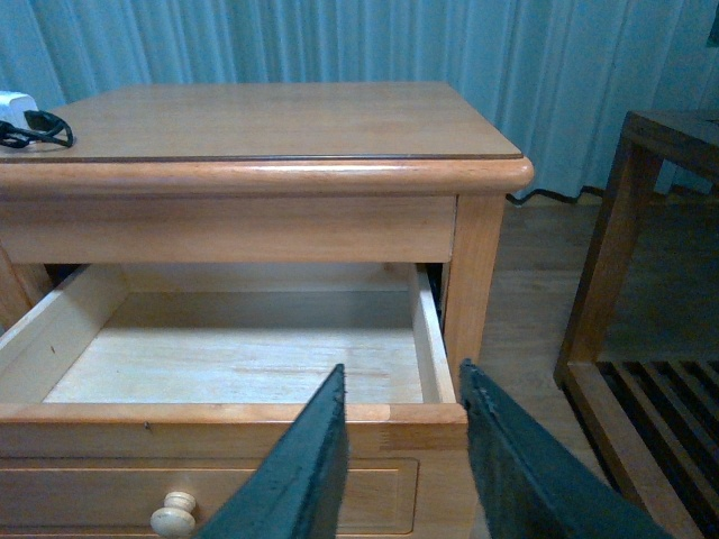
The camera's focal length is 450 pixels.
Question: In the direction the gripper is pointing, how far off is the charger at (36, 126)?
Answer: Around 11 inches forward.

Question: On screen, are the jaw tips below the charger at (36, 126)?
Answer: Yes.

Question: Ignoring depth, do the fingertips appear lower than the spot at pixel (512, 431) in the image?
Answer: No.

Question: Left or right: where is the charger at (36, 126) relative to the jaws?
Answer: Hmm, left.

